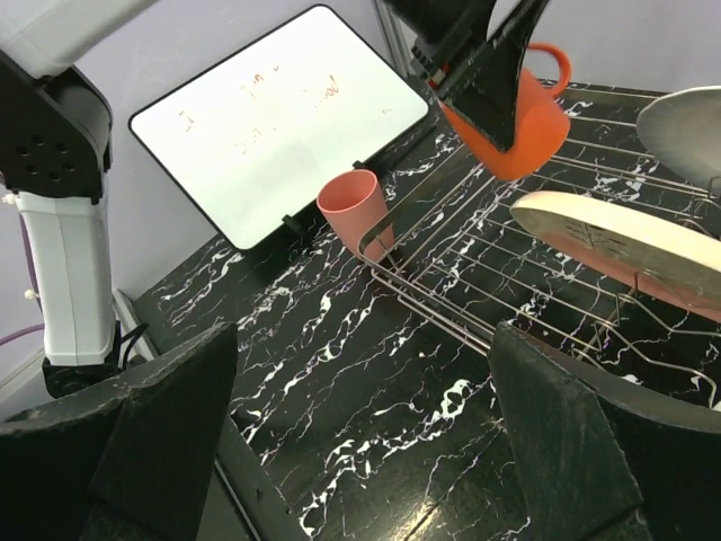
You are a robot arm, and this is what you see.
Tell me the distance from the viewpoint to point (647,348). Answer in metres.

0.389

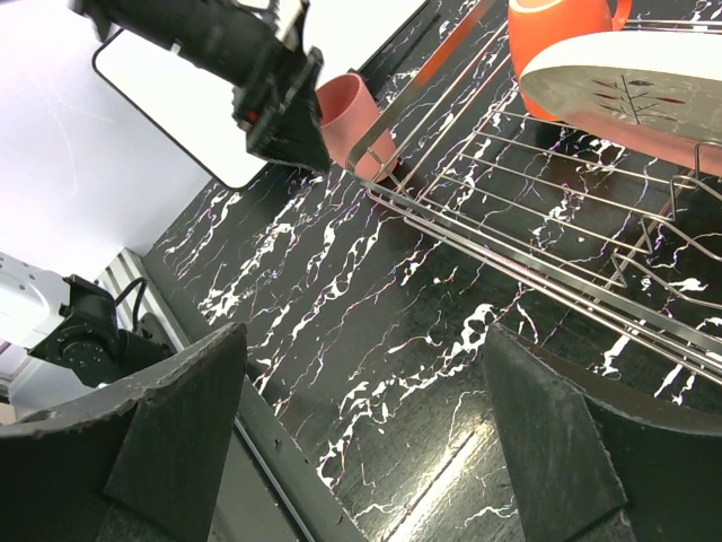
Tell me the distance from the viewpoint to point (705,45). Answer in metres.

0.149

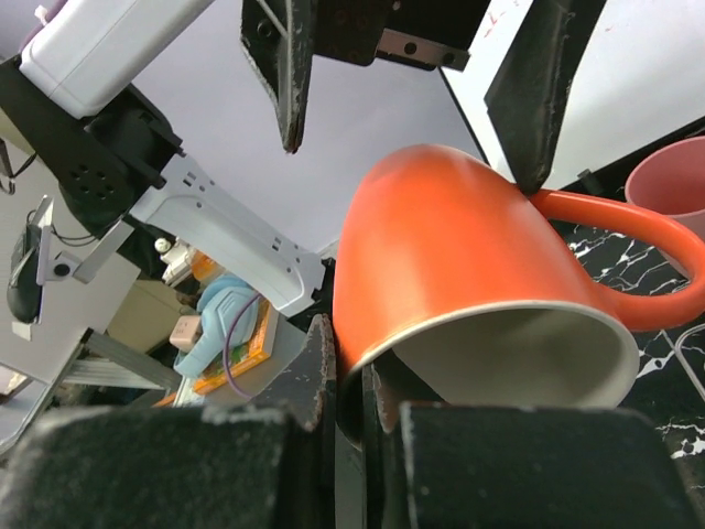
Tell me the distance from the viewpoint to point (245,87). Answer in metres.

0.654

